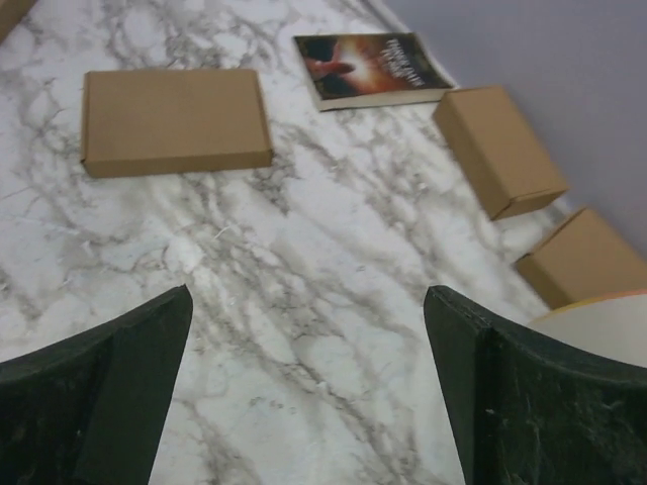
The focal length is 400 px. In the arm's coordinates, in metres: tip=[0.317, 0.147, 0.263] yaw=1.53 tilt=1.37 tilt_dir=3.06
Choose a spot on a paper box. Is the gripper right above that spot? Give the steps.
Paper box: at (582, 262)
Going straight down, the gripper lands at: (269, 391)
Offset right in the picture ≈ 0.362 m
Offset up in the picture ≈ 0.142 m
Picture right, in the arm's axes = (cos(yaw), sin(yaw)) = (cos(1.53), sin(1.53)) = (0.041, 0.999)
Picture up, in the arm's axes = (-sin(yaw), cos(yaw)) = (-0.999, 0.041)
Move = offset right * picture right + offset up * picture up = 0.362 * (0.041, 0.999) + 0.142 * (-0.999, 0.041) = (-0.127, 0.367) m
New position = tip + move = (0.317, 0.147) + (-0.127, 0.367) = (0.190, 0.514) m
Distance to move = sqrt((-0.127)^2 + 0.367^2) = 0.388 m
Lined up (within 0.02 m)? 0.388 >= 0.02, so no
